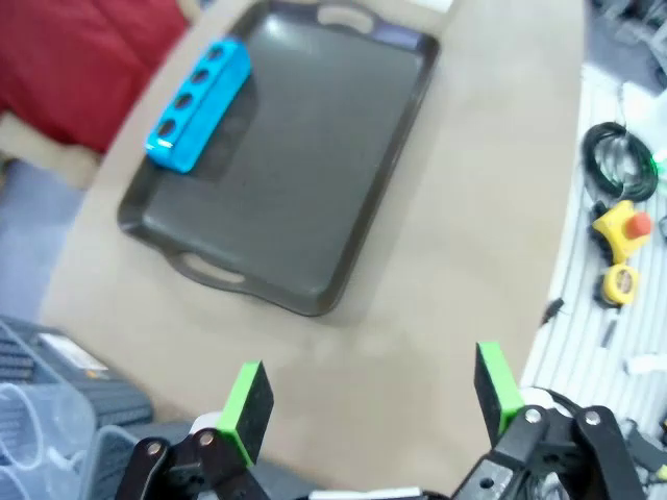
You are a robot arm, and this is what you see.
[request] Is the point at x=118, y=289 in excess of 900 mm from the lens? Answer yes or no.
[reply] no
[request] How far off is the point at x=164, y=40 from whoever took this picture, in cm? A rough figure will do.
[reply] 53 cm
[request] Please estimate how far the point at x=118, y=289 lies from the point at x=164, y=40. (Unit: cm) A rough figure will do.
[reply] 43 cm
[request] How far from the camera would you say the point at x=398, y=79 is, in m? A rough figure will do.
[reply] 0.44 m
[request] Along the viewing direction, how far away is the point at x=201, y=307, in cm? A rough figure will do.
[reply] 40 cm
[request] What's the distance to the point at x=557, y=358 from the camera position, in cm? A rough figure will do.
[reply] 49 cm
